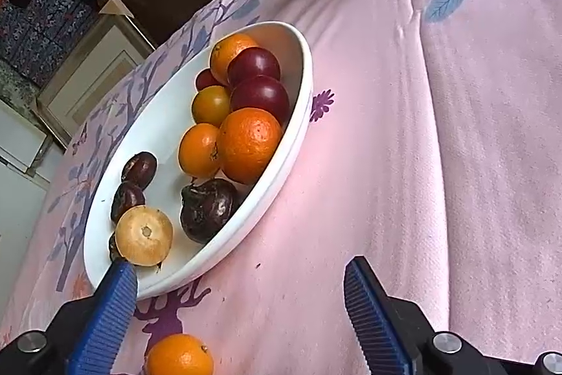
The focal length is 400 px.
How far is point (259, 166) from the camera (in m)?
0.223
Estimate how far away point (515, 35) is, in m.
0.164
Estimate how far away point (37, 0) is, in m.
1.281
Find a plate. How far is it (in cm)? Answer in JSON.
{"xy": [162, 122], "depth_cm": 40.5}
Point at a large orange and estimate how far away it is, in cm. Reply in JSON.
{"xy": [234, 43], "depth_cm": 32.1}
